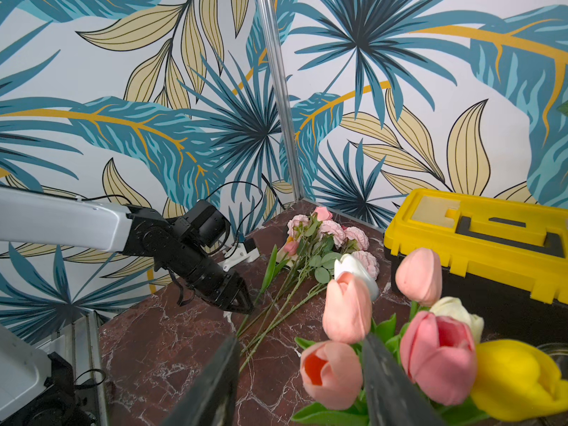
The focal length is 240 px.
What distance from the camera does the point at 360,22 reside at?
0.541 m

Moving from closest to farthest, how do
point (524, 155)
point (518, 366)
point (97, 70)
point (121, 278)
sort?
point (518, 366)
point (524, 155)
point (97, 70)
point (121, 278)

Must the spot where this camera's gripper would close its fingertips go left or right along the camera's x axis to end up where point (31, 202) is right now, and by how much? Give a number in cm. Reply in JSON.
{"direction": "left", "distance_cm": 30.1}

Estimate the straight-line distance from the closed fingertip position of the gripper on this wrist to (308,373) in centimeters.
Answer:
5.1

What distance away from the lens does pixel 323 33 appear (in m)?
0.623

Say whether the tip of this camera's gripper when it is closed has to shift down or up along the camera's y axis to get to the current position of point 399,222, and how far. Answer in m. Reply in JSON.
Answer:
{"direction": "up", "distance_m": 0.032}

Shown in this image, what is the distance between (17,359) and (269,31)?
85.2 centimetres

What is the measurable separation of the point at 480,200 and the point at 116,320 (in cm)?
87.5

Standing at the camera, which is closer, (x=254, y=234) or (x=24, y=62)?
(x=24, y=62)

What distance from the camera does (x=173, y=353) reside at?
1.736 ft

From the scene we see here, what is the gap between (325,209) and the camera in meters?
0.673

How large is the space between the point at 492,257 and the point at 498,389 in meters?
0.312

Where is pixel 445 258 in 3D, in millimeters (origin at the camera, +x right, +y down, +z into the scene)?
(274, 72, 388)

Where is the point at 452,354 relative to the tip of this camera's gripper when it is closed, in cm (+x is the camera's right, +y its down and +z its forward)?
(7.4, 1.5, 1.6)

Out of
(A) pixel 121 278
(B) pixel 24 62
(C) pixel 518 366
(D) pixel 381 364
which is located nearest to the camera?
(D) pixel 381 364

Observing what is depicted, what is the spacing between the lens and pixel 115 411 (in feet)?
1.513

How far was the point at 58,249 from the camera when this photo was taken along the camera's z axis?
1.959 ft

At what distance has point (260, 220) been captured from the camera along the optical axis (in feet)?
3.091

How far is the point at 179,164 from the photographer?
702 millimetres

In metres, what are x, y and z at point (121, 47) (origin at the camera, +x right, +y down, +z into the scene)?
(-0.358, -0.344, 0.553)

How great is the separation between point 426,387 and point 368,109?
0.617m

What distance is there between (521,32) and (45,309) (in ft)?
3.624

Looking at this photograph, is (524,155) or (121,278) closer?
(524,155)

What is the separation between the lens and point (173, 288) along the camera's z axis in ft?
2.263

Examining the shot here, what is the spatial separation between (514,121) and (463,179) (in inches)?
5.26

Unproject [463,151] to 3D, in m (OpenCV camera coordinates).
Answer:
(0.386, -0.123, 0.485)

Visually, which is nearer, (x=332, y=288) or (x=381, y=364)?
(x=381, y=364)
